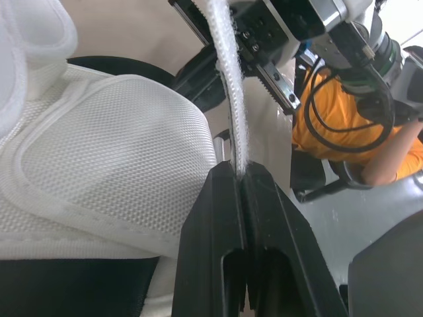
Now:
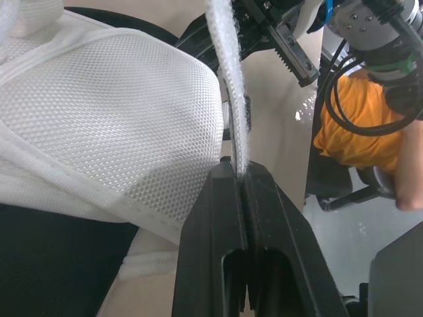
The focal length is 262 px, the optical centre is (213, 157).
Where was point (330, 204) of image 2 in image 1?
[306, 196]
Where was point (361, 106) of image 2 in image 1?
[332, 103]
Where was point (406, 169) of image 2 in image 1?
[374, 162]
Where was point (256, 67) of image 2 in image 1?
hidden
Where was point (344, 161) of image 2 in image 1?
[317, 155]
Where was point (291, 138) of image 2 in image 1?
[274, 154]
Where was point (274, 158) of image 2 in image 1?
hidden
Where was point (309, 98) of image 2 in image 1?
hidden
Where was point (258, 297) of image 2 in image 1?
on the gripper
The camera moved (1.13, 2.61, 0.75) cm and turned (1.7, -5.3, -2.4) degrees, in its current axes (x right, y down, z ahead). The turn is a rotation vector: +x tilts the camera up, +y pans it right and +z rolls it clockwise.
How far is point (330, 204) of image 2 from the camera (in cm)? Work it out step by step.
Match in image 1: (306, 196)
Lens distortion: small
With the camera's turn undone = (306, 196) rotated by (-1.7, 5.3, 2.4) degrees = (333, 210)
Disparity in y = 210 - 204 = 6 px, too small to triangulate
Estimated depth: about 99.6 cm
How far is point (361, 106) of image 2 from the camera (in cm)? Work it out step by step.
Match in image 1: (332, 103)
Lens distortion: small
With the camera's turn undone = (332, 103) rotated by (-1.7, 5.3, 2.4) degrees = (364, 114)
Disparity in y = 114 - 106 = 8 px, too small to triangulate
Estimated depth: about 84.4 cm
